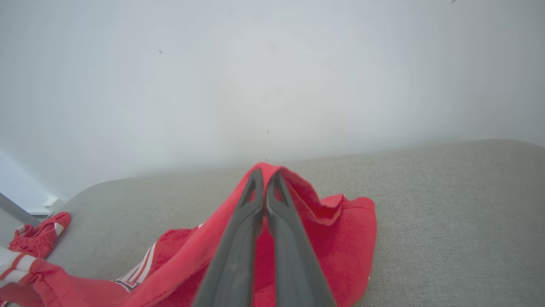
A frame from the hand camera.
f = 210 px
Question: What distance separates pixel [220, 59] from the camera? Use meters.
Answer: About 0.466 m.

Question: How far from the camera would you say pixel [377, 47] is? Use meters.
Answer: About 0.404 m.

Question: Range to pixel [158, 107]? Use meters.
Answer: About 0.569 m.

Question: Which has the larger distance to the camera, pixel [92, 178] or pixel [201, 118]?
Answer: Pixel [92, 178].

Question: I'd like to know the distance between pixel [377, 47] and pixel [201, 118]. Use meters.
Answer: About 0.444 m.

